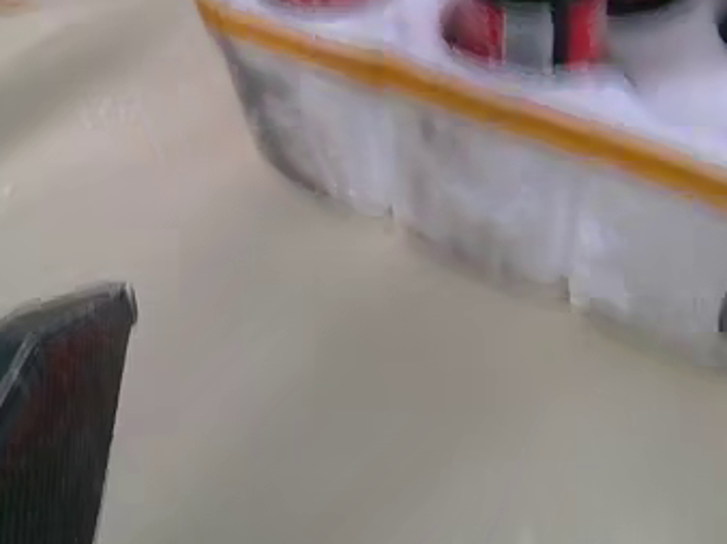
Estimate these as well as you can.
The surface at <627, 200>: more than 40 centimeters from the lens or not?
no
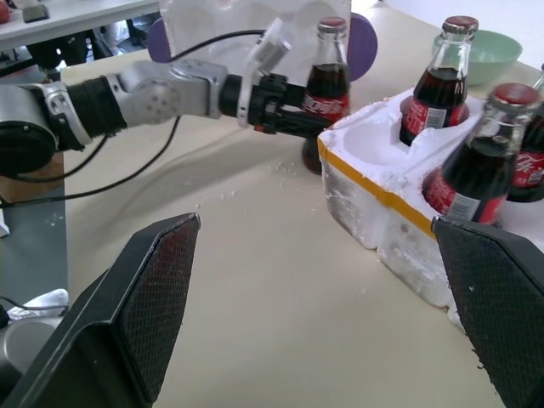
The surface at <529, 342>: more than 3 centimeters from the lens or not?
yes
